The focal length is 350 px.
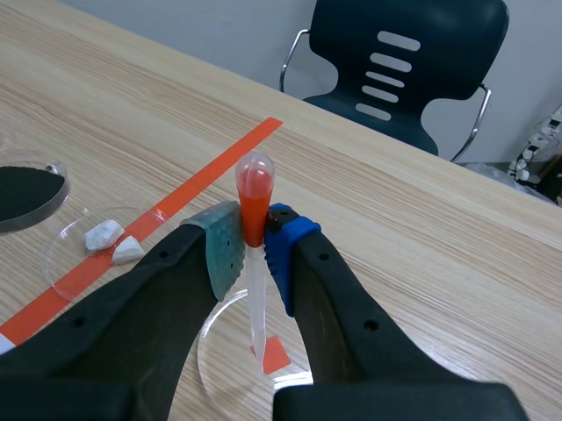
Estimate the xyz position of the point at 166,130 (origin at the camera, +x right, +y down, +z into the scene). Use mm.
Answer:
(-129, -85, 370)

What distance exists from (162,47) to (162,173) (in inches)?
10.82

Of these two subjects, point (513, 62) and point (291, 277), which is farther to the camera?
point (513, 62)

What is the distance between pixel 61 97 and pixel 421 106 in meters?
0.848

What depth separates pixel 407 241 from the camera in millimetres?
308

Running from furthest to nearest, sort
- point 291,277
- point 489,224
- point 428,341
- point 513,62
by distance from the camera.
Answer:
point 513,62
point 489,224
point 428,341
point 291,277

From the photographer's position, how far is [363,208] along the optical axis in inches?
12.97

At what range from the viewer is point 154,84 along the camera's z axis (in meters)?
0.429

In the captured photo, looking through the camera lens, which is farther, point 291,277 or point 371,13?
point 371,13

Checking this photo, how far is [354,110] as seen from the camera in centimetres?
101.1

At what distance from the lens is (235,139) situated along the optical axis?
0.375 meters

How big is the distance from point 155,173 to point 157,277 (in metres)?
0.274

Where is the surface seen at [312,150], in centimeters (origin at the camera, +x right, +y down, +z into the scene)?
(2.9, -6.4, 38.0)

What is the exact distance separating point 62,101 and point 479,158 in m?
1.573

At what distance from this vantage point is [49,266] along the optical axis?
0.799 feet

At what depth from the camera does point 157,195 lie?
0.305m

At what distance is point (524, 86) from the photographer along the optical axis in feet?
4.054

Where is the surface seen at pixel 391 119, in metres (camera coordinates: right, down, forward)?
(0.303, -0.258, 0.990)

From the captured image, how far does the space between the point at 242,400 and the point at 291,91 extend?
1.014 meters

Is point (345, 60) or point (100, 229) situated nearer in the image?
point (100, 229)

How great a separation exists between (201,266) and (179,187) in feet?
0.777

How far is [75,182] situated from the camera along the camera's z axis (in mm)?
302

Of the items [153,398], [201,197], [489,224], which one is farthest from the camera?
[489,224]
